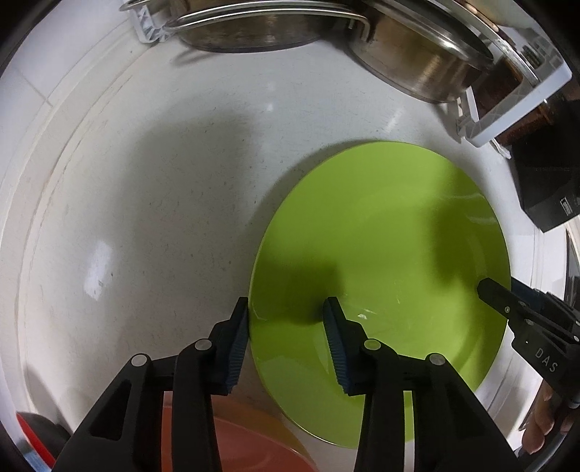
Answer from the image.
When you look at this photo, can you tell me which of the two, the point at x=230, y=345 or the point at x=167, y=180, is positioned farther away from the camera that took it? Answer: the point at x=167, y=180
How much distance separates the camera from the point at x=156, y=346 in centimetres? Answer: 12 cm
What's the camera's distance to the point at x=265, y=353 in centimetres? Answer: 11 cm
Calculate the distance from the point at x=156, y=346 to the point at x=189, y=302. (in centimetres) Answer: 4 cm
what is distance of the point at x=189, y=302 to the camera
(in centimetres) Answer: 13 cm
